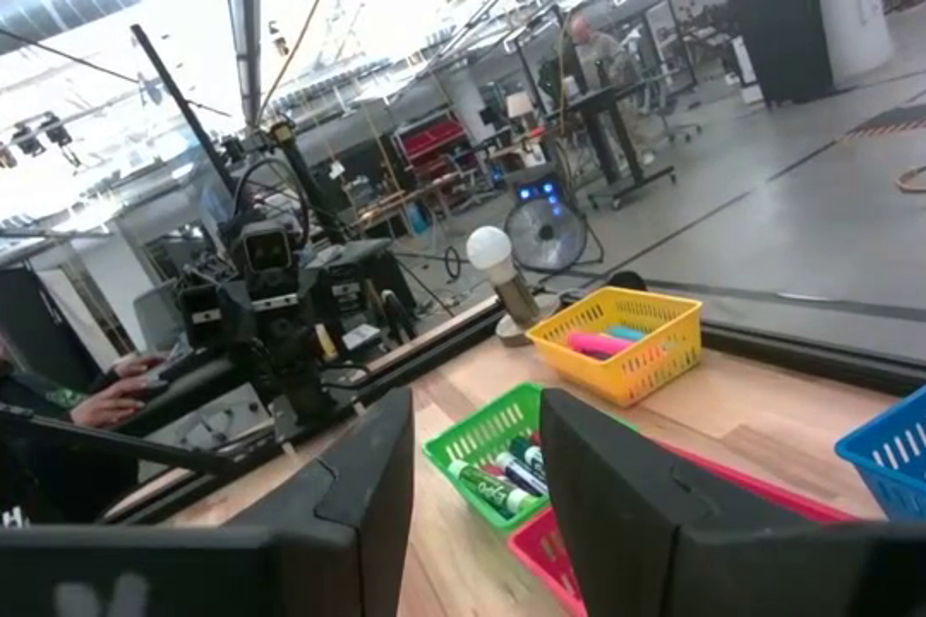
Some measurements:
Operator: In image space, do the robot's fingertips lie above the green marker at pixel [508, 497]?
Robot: Yes
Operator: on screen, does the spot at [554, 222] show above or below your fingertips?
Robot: Above
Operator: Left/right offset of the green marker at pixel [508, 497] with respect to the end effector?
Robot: 0.050m to the right
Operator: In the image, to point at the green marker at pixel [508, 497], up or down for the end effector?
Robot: Down
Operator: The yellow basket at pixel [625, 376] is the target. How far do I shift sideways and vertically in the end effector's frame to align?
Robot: 0.157m to the right, 0.158m down
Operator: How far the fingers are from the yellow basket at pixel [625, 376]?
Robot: 0.390m
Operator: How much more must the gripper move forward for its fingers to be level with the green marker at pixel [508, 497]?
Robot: 0.231m
